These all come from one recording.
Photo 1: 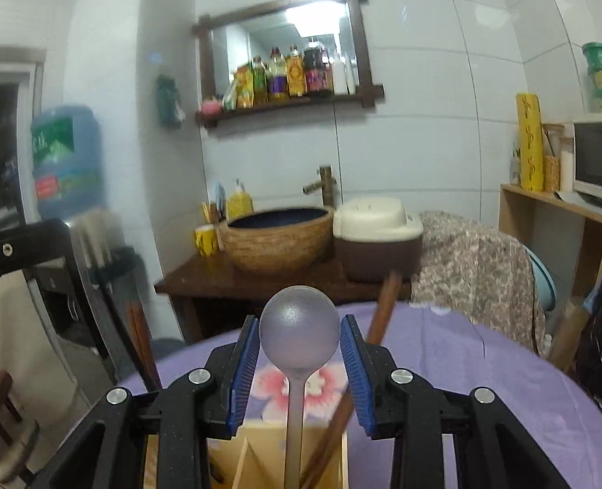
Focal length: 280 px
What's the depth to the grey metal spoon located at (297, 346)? approx. 0.117 metres
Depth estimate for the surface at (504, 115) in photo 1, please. approx. 0.864 metres
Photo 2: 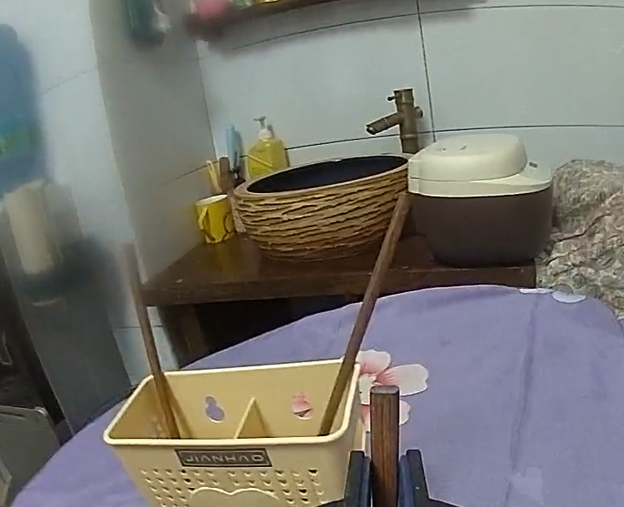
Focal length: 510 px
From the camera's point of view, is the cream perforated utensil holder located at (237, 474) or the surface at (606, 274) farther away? the surface at (606, 274)
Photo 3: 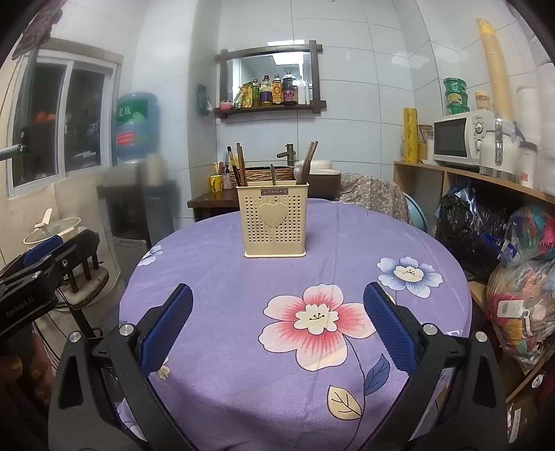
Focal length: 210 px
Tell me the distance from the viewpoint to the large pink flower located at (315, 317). approx. 0.277 metres
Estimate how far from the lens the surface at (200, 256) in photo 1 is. approx. 1.078 metres
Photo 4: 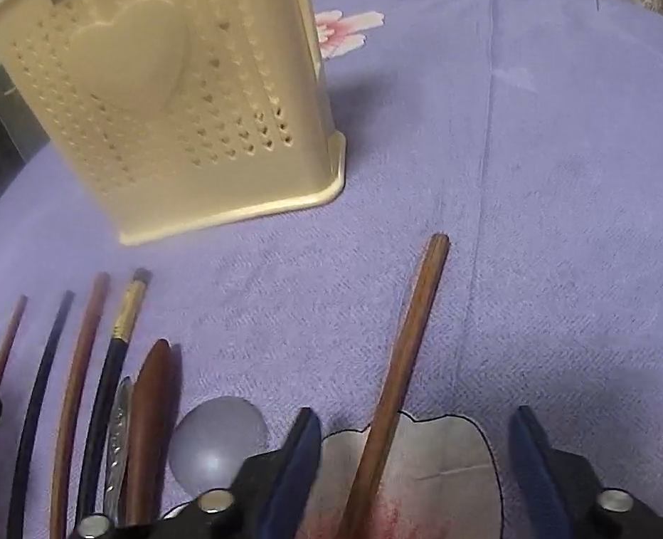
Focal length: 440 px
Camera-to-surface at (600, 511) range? approx. 0.062 metres
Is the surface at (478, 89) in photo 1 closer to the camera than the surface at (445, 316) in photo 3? no
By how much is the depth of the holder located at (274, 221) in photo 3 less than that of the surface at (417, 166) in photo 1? 0.588 metres
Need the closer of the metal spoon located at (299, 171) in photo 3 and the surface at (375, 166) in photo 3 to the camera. the metal spoon located at (299, 171) in photo 3
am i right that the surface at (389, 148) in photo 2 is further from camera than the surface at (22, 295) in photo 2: yes
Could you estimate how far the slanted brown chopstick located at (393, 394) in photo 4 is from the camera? approx. 0.136 metres
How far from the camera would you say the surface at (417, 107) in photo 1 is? approx. 0.945 metres
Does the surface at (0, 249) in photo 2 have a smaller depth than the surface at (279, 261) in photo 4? no
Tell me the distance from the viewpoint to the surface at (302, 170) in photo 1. approx. 1.112 metres
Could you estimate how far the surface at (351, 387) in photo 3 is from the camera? approx. 0.162 metres
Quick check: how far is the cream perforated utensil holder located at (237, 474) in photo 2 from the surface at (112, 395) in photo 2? approx. 1.059 metres
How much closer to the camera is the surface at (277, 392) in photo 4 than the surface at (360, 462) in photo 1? 0.094 metres
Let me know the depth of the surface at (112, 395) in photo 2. approx. 1.174 metres
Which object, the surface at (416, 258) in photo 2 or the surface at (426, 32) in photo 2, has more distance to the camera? the surface at (426, 32) in photo 2
